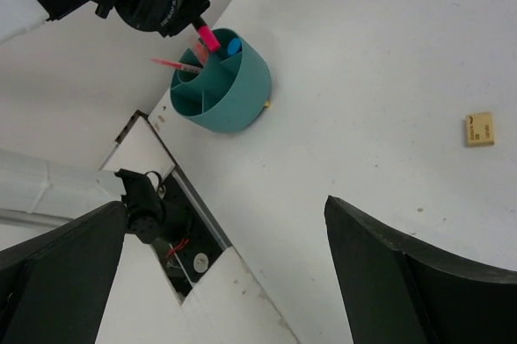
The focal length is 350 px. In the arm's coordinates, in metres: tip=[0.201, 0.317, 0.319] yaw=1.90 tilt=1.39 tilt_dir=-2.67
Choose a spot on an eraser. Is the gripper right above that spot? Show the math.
Eraser: pixel (479, 129)
Where the gripper would land: (405, 280)
Error right in the image ≈ 0.105 m
Error up in the image ≈ 0.134 m
Image right, in the arm's axes = (cos(yaw), sin(yaw)) = (cos(1.90), sin(1.90)) = (-0.323, 0.946)
Image up, in the arm's axes = (-sin(yaw), cos(yaw)) = (-0.946, -0.323)
Move = error right × image right + error up × image up = 0.105 × (-0.323, 0.946) + 0.134 × (-0.946, -0.323) = (-0.161, 0.056) m
Target = tip + move = (0.201, 0.317) + (-0.161, 0.056) = (0.040, 0.373) m
Distance to move = √((-0.161)² + 0.056²) = 0.170 m
Lined up (within 0.02 m)? 0.170 ≥ 0.02, so no
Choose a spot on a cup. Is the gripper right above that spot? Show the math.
Cup: pixel (236, 94)
Where the gripper would land: (405, 280)
Error right in the image ≈ -0.145 m
Error up in the image ≈ 0.249 m
Image right, in the arm's axes = (cos(yaw), sin(yaw)) = (cos(1.90), sin(1.90)) = (-0.323, 0.946)
Image up, in the arm's axes = (-sin(yaw), cos(yaw)) = (-0.946, -0.323)
Move = error right × image right + error up × image up = -0.145 × (-0.323, 0.946) + 0.249 × (-0.946, -0.323) = (-0.189, -0.218) m
Target = tip + move = (0.201, 0.317) + (-0.189, -0.218) = (0.012, 0.099) m
Distance to move = √((-0.189)² + (-0.218)²) = 0.289 m
Lined up (within 0.02 m)? 0.289 ≥ 0.02, so no
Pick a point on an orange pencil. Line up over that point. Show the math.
Orange pencil: pixel (178, 64)
Where the gripper would land: (405, 280)
Error right in the image ≈ -0.215 m
Error up in the image ≈ 0.309 m
Image right, in the arm's axes = (cos(yaw), sin(yaw)) = (cos(1.90), sin(1.90)) = (-0.323, 0.946)
Image up, in the arm's axes = (-sin(yaw), cos(yaw)) = (-0.946, -0.323)
Move = error right × image right + error up × image up = -0.215 × (-0.323, 0.946) + 0.309 × (-0.946, -0.323) = (-0.223, -0.303) m
Target = tip + move = (0.201, 0.317) + (-0.223, -0.303) = (-0.022, 0.014) m
Distance to move = √((-0.223)² + (-0.303)²) = 0.376 m
Already lined up (within 0.02 m)? 0.376 ≥ 0.02, so no
